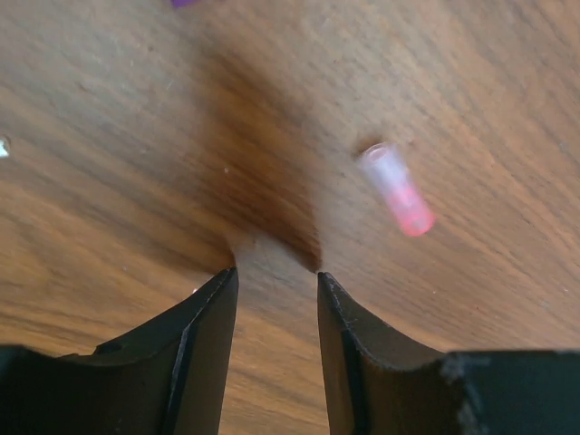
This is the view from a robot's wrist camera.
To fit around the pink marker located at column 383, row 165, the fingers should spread 0.5 inches.
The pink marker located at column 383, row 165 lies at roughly 5.2 inches from the camera.
